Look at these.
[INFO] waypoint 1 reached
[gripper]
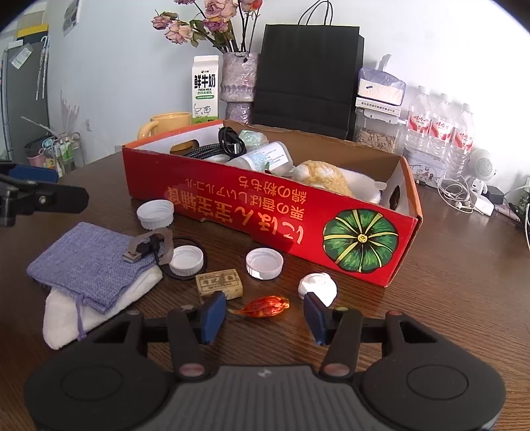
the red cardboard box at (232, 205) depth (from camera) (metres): 0.219
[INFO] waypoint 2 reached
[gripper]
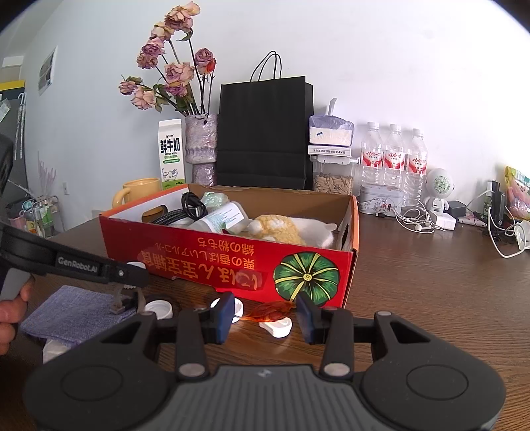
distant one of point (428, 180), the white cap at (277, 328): point (428, 180)
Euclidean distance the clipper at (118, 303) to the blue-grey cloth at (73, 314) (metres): 0.062
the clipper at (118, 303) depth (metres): 0.197
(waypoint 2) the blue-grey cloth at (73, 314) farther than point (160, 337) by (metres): 0.105
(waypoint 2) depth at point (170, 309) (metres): 0.214
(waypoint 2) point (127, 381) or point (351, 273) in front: point (127, 381)
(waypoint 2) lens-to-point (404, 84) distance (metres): 0.497
